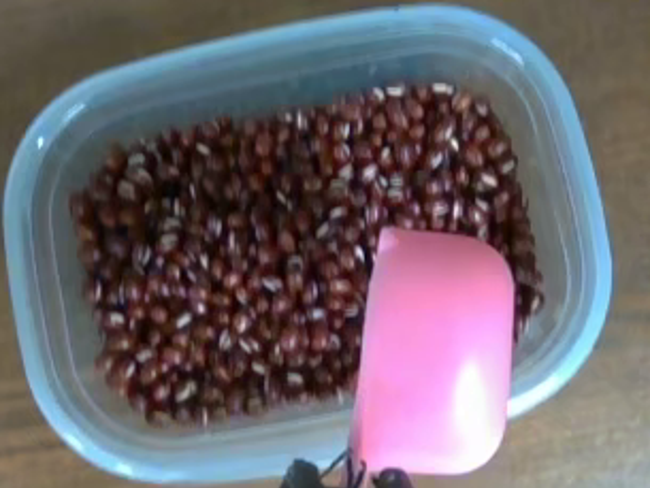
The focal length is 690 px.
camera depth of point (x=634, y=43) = 10.3 inches
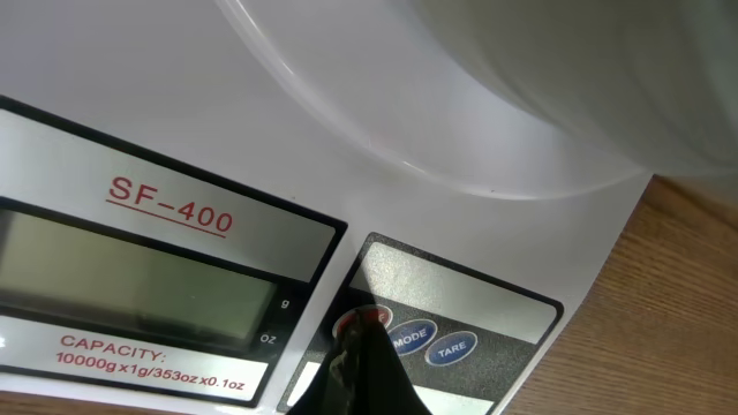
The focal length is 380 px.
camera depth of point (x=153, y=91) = 2.5 inches
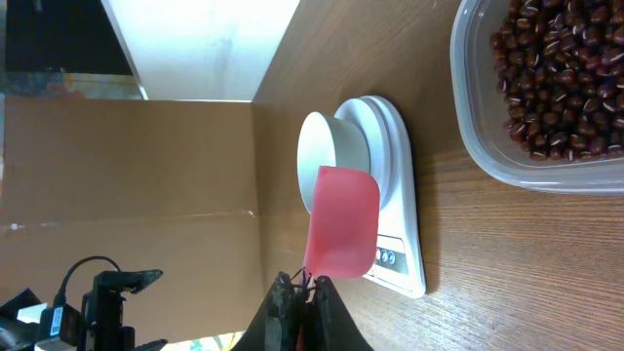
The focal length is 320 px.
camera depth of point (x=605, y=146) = 5.4 inches
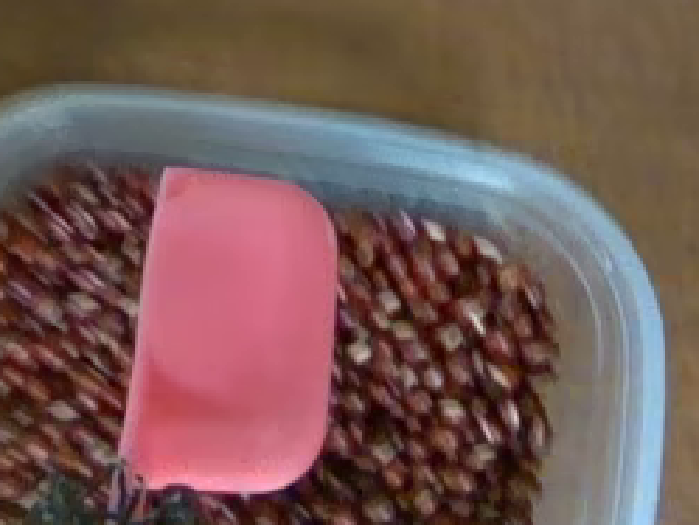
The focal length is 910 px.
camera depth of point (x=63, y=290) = 8.3 inches
